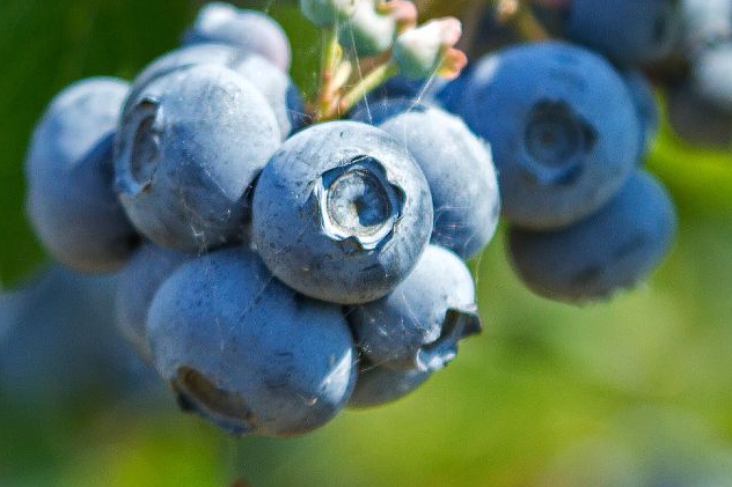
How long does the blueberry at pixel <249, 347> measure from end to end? Around 1.5 cm.
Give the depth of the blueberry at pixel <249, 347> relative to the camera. Around 13.7 cm.
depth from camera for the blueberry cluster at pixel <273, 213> Around 13.5 cm.
